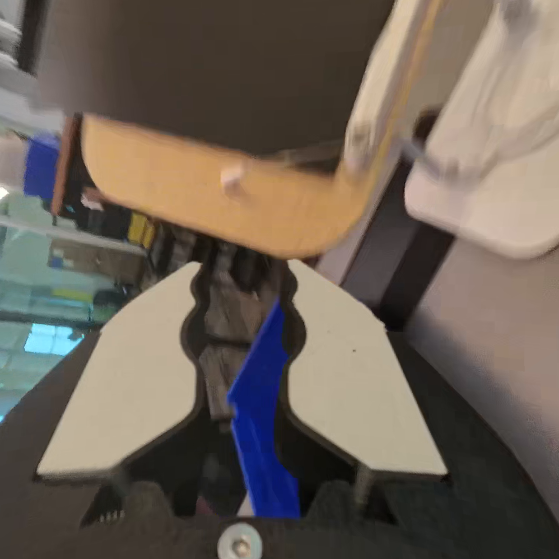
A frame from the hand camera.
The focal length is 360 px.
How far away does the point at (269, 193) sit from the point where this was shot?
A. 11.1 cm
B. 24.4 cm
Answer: B
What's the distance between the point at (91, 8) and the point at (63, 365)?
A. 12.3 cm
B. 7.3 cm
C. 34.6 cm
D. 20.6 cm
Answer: C
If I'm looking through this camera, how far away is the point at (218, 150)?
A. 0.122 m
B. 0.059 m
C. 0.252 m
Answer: C
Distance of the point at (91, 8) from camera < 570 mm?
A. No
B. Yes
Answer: B
